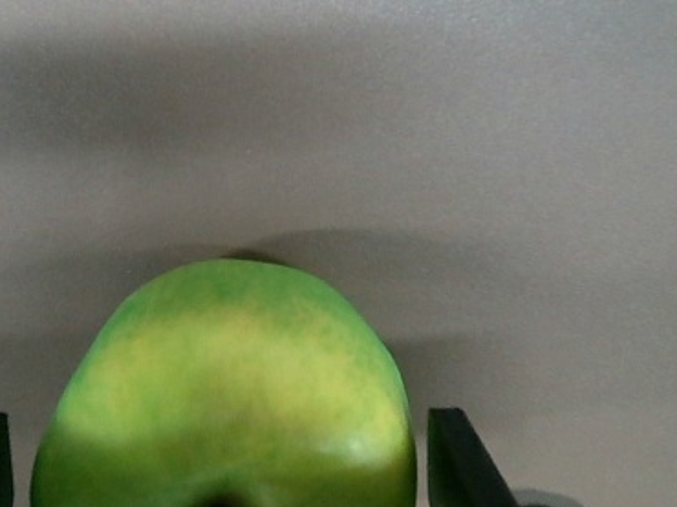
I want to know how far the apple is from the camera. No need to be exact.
~5 in.
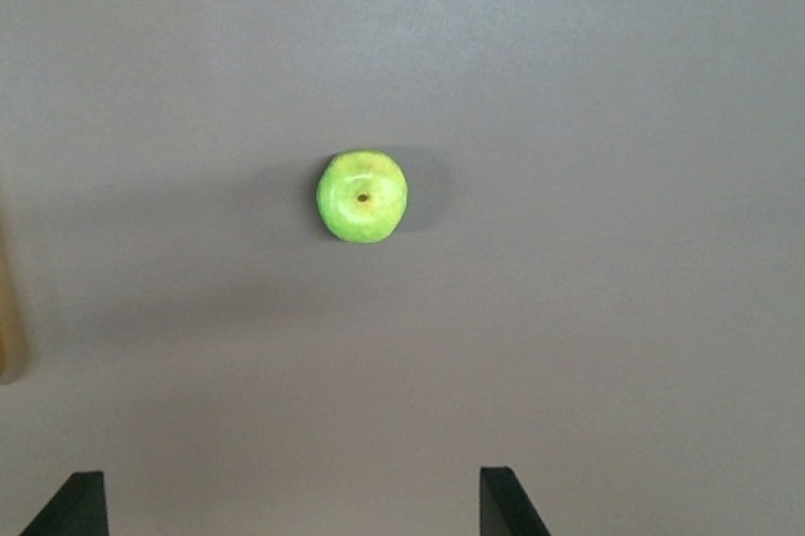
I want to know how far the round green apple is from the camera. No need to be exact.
~20 in.
